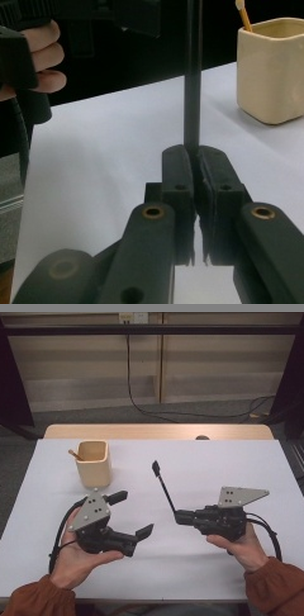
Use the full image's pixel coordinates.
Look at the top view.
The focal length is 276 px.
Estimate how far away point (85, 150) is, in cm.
36.9
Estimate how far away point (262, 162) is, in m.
0.298
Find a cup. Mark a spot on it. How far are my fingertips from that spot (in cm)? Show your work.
Where the fingertips would meet: at (188, 167), depth ~ 11.2 cm
Cup: at (281, 70), depth ~ 30.4 cm
Ahead = object depth - fingertip depth = 30.4 - 11.2 = 19.2 cm
Right of the fingertips ~ 11.9 cm
Down from the fingertips ~ -9.7 cm
Total distance = sqrt(ahead**2 + right**2 + down**2) = sqrt(19.2**2 + 11.9**2 + (-9.7)**2) = 24.6 cm
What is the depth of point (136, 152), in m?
0.346
